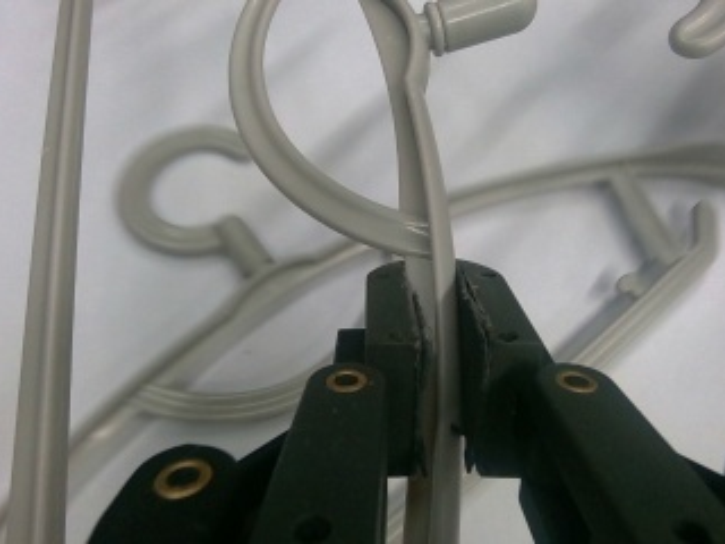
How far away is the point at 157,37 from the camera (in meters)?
0.260

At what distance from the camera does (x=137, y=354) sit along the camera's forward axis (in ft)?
0.624

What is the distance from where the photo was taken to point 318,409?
0.215ft

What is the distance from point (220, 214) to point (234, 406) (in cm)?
8.4

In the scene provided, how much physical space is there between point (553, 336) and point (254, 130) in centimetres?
14.8

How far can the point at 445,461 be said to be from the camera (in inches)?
3.26

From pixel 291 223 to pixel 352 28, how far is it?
12.6cm

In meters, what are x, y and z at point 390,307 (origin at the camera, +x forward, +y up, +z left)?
(0.087, -0.006, -0.005)

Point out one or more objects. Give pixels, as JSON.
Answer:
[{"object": "grey plastic hanger", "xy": [420, 159]}]

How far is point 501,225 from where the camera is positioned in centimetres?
21.9

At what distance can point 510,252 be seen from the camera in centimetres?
21.3

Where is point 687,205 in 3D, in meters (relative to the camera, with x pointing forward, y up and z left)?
(0.226, 0.032, -0.155)

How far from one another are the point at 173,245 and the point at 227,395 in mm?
66

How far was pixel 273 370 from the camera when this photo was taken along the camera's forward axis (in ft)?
0.619

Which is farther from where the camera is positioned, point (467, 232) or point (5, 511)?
point (467, 232)

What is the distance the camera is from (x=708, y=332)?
20.0cm

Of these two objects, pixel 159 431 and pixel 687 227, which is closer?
pixel 159 431

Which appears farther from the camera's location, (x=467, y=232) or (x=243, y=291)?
(x=467, y=232)
